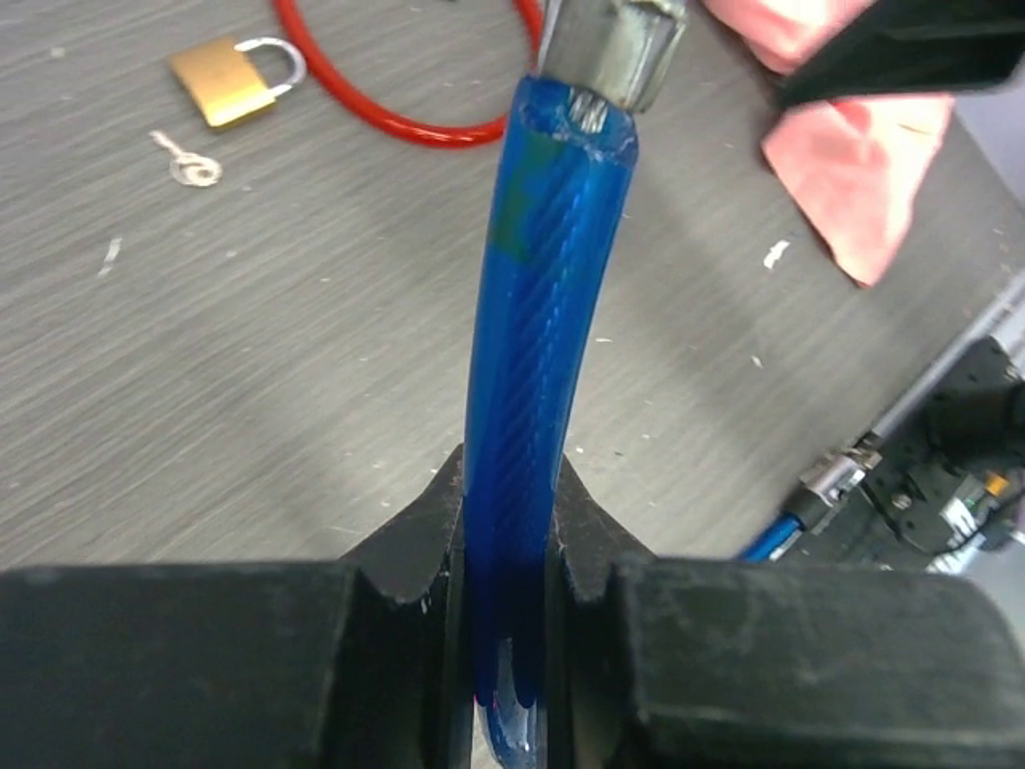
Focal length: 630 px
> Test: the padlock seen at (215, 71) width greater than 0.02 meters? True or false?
true
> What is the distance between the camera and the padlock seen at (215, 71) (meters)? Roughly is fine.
0.36 meters
